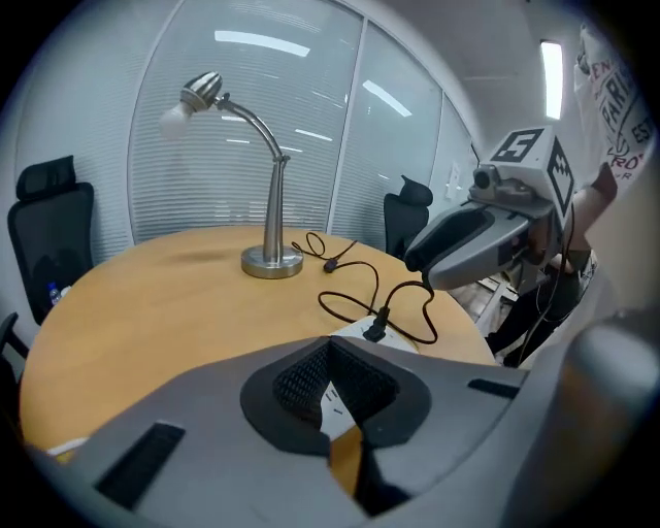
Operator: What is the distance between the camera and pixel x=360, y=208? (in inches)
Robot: 41.1in.
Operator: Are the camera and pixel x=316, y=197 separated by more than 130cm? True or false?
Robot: false
